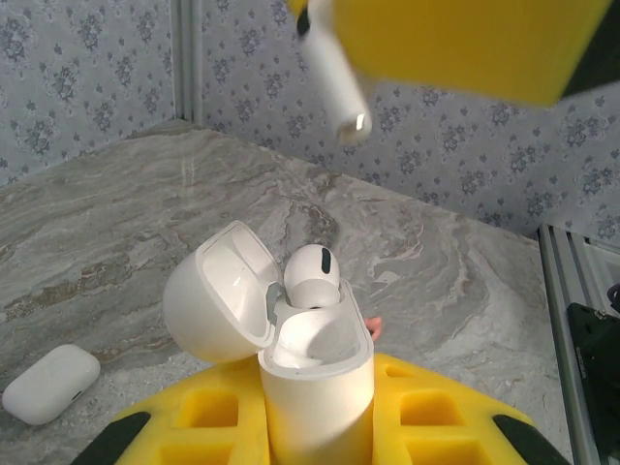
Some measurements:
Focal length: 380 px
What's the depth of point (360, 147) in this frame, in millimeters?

Somewhere near 724 mm.

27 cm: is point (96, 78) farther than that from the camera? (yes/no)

Yes.

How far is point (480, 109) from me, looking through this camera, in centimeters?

Estimated at 61.3 cm.

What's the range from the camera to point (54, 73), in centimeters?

Depth: 53.4 cm.

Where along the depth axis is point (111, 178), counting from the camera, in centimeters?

Estimated at 55.1 cm.

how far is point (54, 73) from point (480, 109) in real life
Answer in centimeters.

Close to 64.5 cm.

